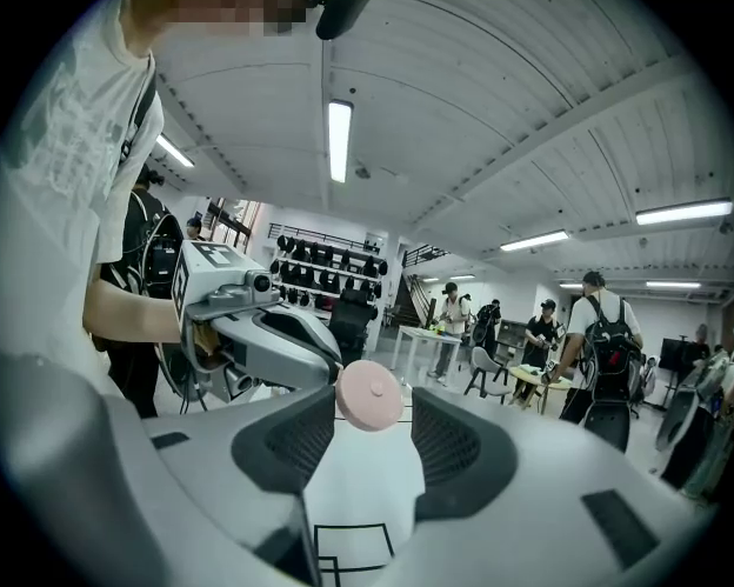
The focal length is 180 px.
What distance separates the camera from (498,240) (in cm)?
330.5

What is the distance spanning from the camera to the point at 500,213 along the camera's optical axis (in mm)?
2432

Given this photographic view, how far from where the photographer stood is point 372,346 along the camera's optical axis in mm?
3676

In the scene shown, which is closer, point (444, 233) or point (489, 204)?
point (489, 204)

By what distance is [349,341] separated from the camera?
2.103 meters

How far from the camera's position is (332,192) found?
3.247m

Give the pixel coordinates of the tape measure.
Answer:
(368,395)

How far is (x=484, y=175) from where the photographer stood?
169.5cm

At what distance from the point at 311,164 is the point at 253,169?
127.3 centimetres

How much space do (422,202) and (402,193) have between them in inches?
16.30

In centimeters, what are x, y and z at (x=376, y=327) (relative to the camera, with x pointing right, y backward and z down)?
(20.8, -366.6, 71.5)

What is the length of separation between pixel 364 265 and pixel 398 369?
203.2 cm

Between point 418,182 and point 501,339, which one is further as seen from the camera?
point 501,339

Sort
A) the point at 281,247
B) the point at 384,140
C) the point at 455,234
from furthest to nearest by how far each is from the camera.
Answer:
the point at 455,234, the point at 281,247, the point at 384,140

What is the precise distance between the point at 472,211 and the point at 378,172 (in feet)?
5.657

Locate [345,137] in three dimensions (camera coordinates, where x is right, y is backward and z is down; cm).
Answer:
(-21.8, -141.5, -152.0)

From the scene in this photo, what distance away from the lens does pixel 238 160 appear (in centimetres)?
234.1

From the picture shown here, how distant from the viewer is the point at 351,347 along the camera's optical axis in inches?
83.28
